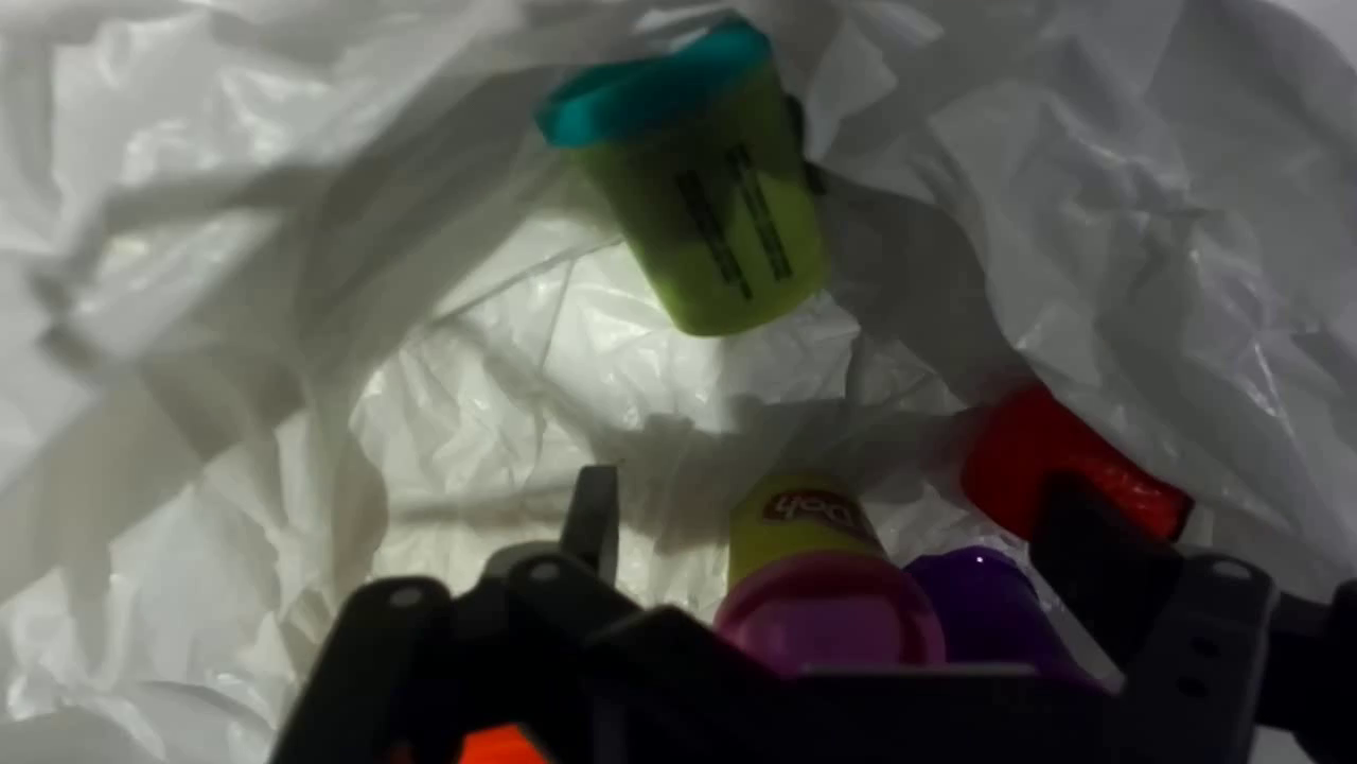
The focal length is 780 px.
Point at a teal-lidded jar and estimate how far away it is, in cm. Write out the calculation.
Location: (722, 211)
Opposite edges: (642, 58), (761, 324)
Size in pixels = sqrt((761 - 642)**2 + (324 - 58)**2) = 291 px
Physical size ~ 5.6 cm
Distance = focal length * physical size / size in pixels = 780 * 5.6 / 291 = 15.0 cm
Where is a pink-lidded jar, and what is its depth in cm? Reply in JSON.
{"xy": [827, 617], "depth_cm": 16.9}
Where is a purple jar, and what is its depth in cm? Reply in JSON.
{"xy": [987, 605], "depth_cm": 20.2}
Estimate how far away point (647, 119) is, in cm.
13.4
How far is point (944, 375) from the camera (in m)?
0.196
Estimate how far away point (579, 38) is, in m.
0.115
